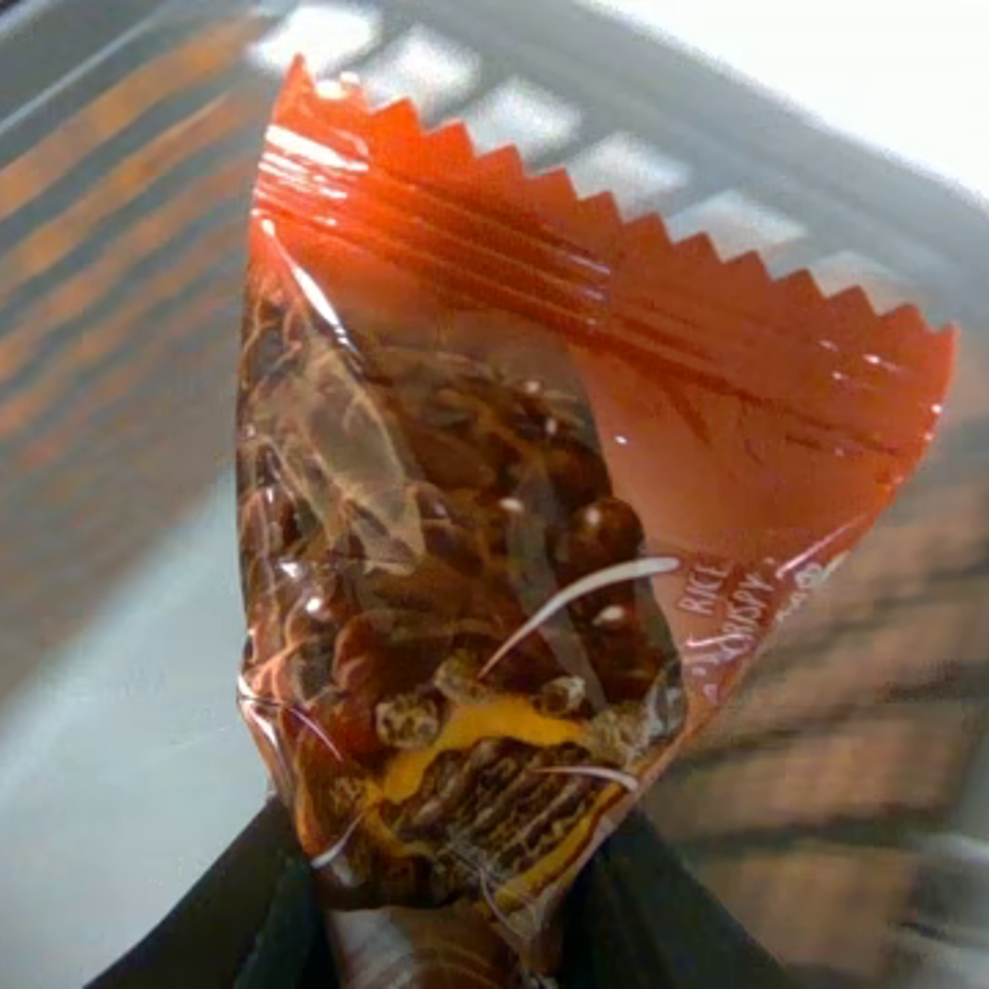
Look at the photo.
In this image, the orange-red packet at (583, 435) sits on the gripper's right.
